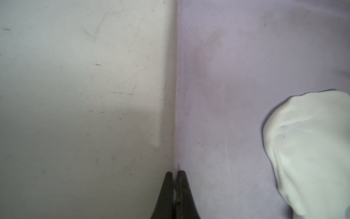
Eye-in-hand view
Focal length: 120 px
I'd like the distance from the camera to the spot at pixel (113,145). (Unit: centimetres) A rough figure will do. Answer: 9 cm
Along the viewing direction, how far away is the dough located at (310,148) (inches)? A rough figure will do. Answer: 5 in
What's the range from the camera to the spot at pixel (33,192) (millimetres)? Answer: 82 mm
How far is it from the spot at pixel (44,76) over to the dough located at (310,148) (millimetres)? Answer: 229 mm
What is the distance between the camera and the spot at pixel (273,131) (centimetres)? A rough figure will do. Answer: 11 cm
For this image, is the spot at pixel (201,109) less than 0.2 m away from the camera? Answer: yep
